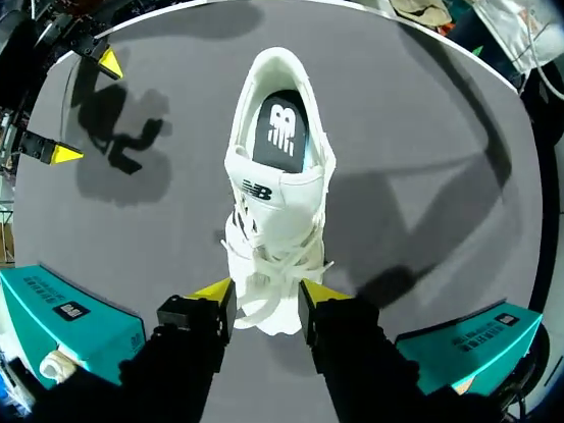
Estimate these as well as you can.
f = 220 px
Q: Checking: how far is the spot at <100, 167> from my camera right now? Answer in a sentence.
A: The depth of the spot at <100, 167> is 0.260 metres.
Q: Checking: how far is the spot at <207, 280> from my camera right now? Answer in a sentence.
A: The depth of the spot at <207, 280> is 0.259 metres.
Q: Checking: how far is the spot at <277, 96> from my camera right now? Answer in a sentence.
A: The depth of the spot at <277, 96> is 0.216 metres.
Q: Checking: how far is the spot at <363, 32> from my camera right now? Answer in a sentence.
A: The depth of the spot at <363, 32> is 0.276 metres.
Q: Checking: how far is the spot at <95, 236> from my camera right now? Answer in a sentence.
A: The depth of the spot at <95, 236> is 0.256 metres.
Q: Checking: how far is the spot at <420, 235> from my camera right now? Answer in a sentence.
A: The depth of the spot at <420, 235> is 0.265 metres.
